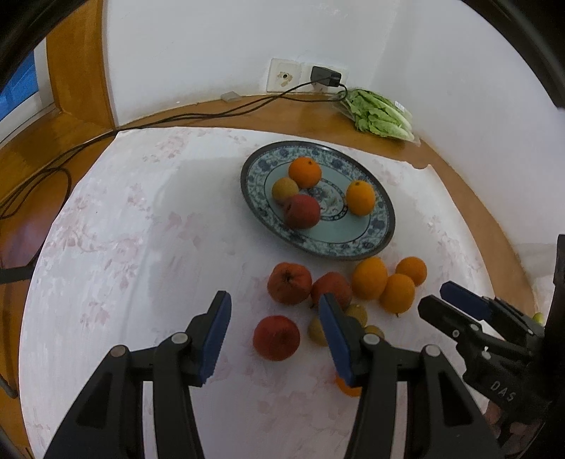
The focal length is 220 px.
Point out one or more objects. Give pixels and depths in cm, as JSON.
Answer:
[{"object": "red fruits", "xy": [276, 337], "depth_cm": 12.1}]

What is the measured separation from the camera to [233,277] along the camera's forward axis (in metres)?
0.166

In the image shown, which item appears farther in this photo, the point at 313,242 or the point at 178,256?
the point at 313,242

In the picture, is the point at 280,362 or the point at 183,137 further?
the point at 183,137

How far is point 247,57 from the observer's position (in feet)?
1.041

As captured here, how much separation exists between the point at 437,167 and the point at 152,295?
60.8cm

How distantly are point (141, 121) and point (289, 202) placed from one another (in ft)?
1.079

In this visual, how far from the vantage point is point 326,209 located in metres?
0.220

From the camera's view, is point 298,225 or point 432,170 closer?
point 298,225

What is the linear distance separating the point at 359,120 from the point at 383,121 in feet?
0.191

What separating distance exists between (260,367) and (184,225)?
5.25 inches

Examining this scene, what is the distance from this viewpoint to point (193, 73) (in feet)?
0.960

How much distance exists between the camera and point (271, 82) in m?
0.392

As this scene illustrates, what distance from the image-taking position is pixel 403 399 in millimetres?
126

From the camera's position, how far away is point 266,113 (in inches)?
13.95

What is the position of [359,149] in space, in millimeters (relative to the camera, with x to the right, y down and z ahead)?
(153, -162, 340)

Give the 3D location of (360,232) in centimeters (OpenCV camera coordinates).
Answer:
(8.9, -0.9, 21.0)

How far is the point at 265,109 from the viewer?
1.193 feet
